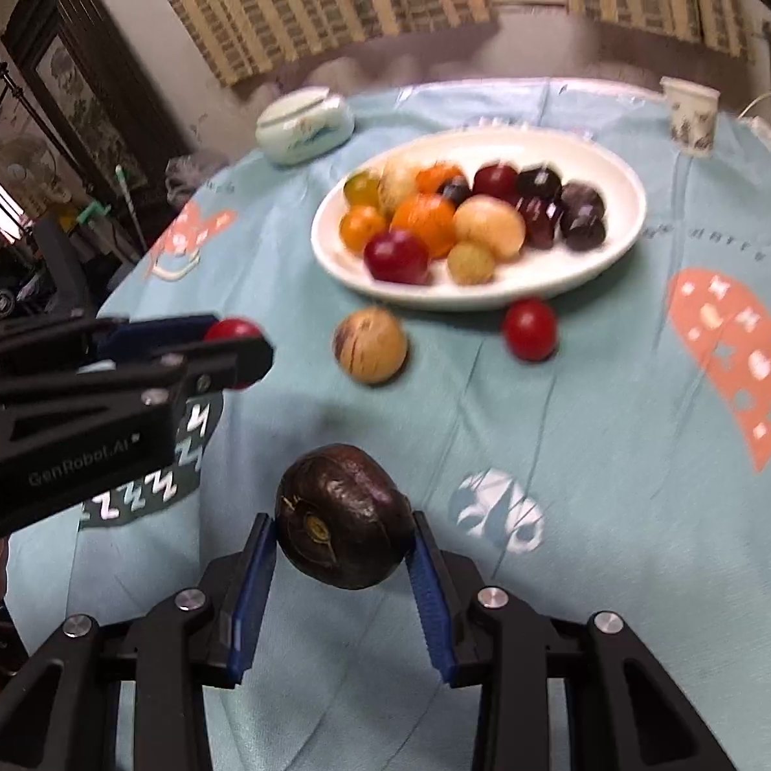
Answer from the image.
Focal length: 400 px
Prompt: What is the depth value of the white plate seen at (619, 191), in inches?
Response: Around 7.8in.

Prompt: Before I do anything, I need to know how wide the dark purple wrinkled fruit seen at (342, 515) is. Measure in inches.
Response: 1.7in, roughly.

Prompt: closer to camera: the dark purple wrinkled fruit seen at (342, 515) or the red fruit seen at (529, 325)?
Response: the dark purple wrinkled fruit

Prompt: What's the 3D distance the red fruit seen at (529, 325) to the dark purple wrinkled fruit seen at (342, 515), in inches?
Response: approx 5.6in

